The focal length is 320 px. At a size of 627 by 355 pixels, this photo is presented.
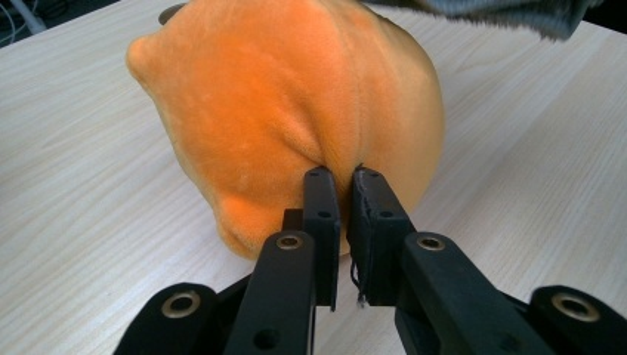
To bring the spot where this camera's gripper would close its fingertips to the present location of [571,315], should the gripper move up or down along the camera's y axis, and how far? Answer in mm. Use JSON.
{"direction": "down", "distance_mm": 17}

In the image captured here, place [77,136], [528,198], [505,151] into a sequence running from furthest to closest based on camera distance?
[77,136] > [505,151] > [528,198]

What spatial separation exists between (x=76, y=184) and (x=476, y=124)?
0.921ft

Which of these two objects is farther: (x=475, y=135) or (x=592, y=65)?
(x=592, y=65)

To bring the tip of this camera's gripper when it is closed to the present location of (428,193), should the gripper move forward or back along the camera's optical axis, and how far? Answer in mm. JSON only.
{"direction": "forward", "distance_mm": 85}

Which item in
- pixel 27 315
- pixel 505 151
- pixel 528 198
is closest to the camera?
pixel 27 315

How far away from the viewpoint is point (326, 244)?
7.7 centimetres

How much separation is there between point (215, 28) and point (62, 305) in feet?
0.546

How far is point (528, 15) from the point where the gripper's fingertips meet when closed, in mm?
114

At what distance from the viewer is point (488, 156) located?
0.213 metres

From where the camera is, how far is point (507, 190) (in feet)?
0.646

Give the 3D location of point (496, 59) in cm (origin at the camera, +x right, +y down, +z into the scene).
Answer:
(15.8, -10.0, 27.3)

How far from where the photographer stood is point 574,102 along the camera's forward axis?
9.40 inches

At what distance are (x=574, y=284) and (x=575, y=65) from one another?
199 mm

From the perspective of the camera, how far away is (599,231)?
179 mm

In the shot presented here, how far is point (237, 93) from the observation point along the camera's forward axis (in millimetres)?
97

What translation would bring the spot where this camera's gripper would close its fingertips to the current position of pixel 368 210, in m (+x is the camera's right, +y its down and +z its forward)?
(0.003, 0.002, -0.033)

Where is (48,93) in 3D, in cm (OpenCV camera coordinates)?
(-22.4, -7.0, 26.9)

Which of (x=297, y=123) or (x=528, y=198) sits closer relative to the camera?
(x=297, y=123)

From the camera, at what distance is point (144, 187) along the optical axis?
0.686ft

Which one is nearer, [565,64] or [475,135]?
[475,135]

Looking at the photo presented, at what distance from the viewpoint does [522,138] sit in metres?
0.221

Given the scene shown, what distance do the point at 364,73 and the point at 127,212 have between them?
17.3 cm

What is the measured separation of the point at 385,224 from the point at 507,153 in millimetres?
182

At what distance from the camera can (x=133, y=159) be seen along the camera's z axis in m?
0.223

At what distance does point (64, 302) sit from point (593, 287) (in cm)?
27.4

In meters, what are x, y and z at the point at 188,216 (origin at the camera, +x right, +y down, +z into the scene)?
(-0.075, 0.024, 0.195)
